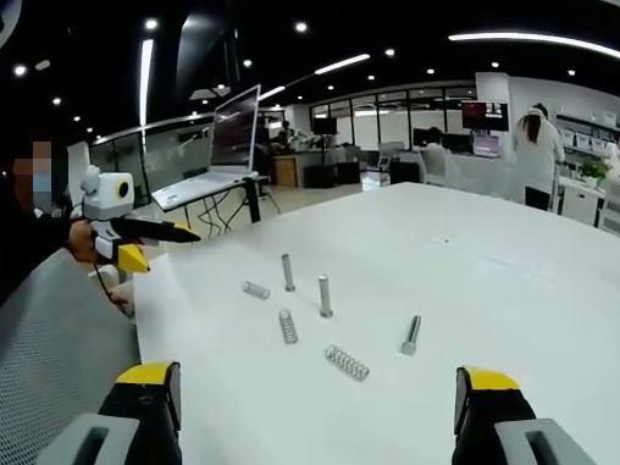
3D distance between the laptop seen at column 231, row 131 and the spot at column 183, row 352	0.65 m
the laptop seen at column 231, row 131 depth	0.72 m
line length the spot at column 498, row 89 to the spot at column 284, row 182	5.13 m
